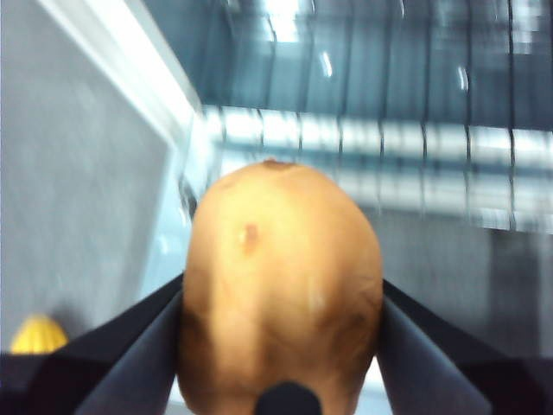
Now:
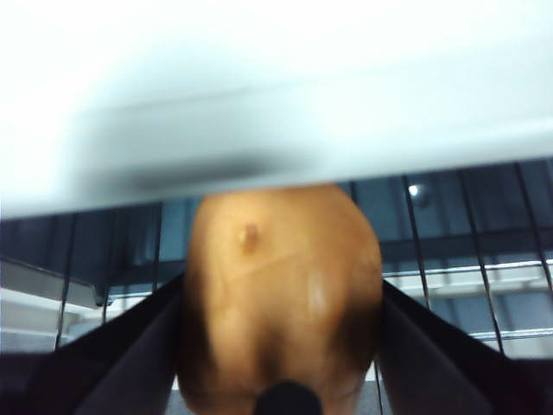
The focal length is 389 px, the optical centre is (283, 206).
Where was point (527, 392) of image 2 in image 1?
on the gripper
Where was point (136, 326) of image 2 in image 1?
on the gripper
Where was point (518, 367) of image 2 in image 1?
on the gripper
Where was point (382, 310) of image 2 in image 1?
on the gripper
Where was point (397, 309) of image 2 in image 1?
on the gripper
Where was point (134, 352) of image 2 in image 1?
on the gripper
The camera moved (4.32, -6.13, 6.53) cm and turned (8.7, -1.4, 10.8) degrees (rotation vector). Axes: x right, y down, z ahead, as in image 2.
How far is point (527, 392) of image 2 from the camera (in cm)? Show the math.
In image 1: it moves with the camera, so can't triangulate
Depth ≈ 6.1 cm
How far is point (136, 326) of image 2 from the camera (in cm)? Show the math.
In image 1: it moves with the camera, so can't triangulate
Depth ≈ 9.1 cm
